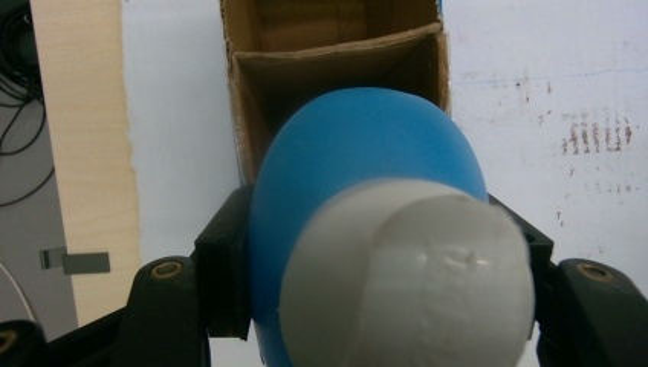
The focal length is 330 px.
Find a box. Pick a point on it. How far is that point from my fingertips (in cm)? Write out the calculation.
Where the fingertips would meet: pixel (352, 205), depth ≈ 11.4 cm
Box: pixel (381, 54), depth ≈ 17.0 cm
Forward = object depth - fingertip depth = 17.0 - 11.4 = 5.6 cm
Right of the fingertips ≈ 2.0 cm
Down from the fingertips ≈ -7.4 cm
Distance = √(forward² + right² + down²) = √(5.6² + 2.0² + (-7.4)²) = 9.5 cm
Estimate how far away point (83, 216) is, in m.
0.332
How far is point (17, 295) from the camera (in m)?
1.004
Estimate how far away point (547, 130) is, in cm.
32.4
